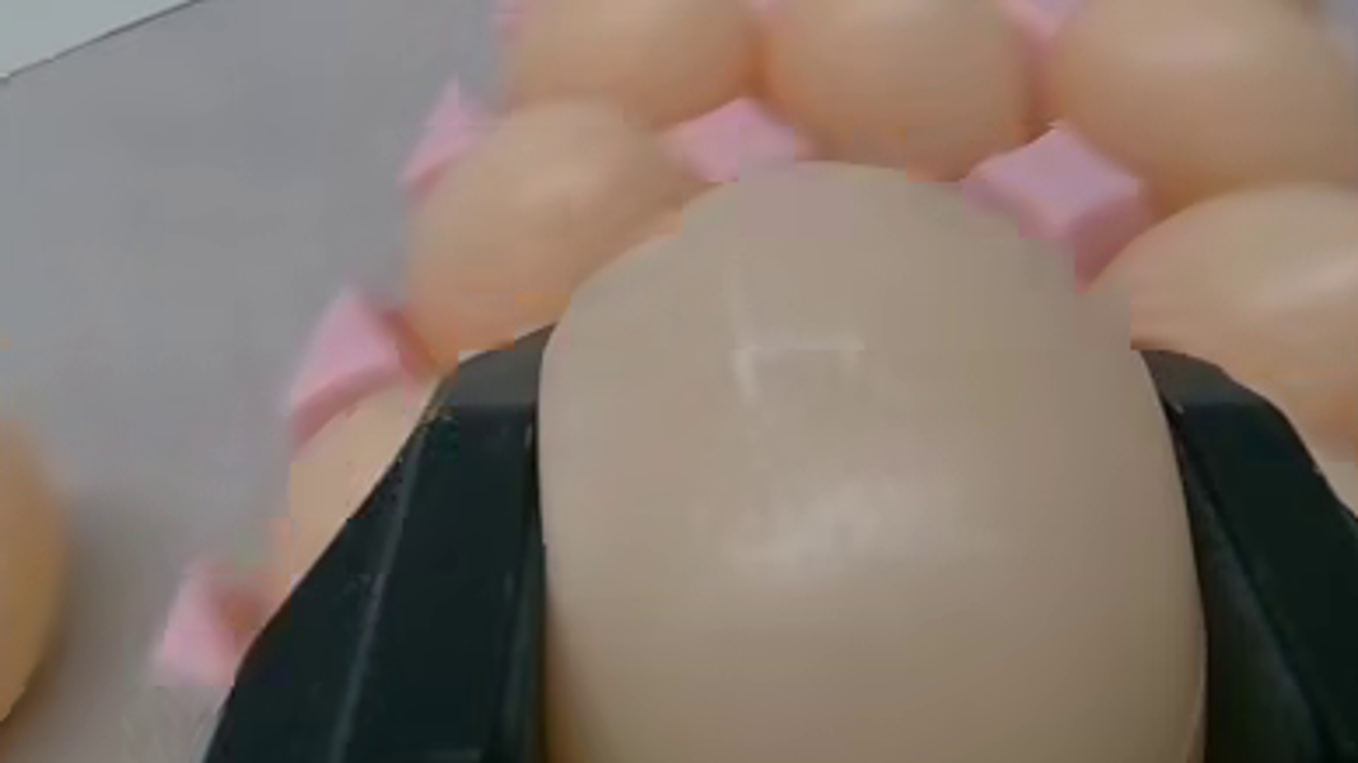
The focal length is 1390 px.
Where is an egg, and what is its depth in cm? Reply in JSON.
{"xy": [873, 680], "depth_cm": 6.4}
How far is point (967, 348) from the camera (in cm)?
7.2
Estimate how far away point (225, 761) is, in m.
0.061
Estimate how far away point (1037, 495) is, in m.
0.067
